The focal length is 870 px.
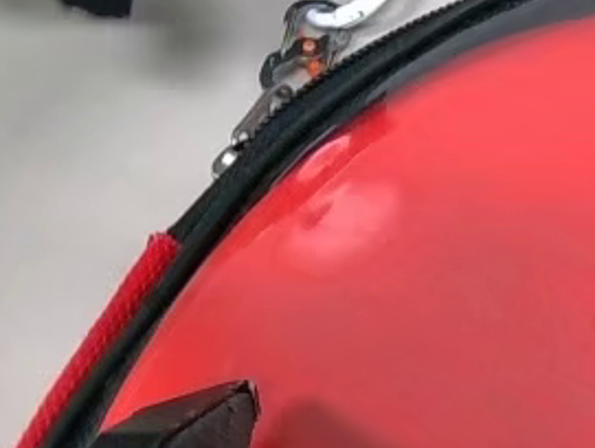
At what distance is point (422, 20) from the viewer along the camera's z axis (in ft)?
0.467

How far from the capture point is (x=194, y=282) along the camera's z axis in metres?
0.120

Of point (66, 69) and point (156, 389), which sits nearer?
point (156, 389)

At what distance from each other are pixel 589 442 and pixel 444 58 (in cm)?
6.8

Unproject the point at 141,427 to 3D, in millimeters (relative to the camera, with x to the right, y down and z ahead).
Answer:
(-14, 18, 80)

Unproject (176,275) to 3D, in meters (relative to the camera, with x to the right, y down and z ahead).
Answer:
(-0.016, 0.007, 0.122)

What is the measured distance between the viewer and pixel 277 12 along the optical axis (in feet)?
0.614

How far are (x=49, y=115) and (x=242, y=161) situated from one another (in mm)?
72

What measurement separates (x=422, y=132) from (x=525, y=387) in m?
0.045

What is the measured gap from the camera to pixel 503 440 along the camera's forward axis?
0.100 meters

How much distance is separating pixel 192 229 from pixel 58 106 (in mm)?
75

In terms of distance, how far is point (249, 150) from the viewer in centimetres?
13.3

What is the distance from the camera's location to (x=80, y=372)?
0.378 ft

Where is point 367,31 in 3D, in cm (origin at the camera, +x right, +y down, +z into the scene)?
(1.4, -3.8, 17.7)

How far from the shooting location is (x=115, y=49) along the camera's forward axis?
0.193m

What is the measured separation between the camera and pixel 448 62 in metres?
0.140

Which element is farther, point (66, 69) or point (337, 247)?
point (66, 69)

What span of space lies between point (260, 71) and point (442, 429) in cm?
9.5

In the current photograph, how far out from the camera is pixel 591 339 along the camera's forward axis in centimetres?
10.4

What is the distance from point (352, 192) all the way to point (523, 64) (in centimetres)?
3.5
